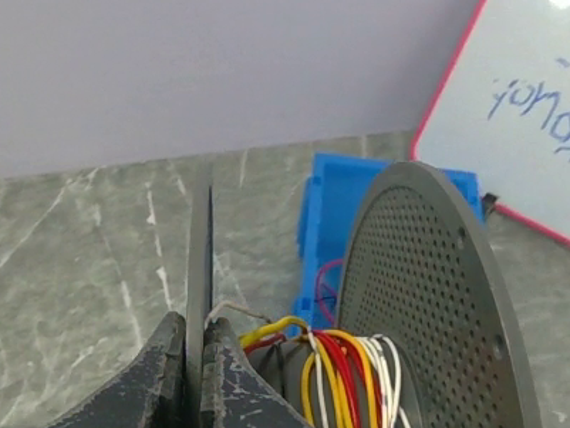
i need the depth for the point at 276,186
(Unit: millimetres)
approx. 710 millimetres
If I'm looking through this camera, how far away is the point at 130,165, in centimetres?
approx. 71.0 centimetres
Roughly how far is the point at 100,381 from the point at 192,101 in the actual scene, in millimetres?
approx. 321 millimetres
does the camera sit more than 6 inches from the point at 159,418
nope
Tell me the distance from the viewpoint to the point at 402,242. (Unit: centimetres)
approx. 18.5 centimetres
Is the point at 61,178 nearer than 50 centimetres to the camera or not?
nope
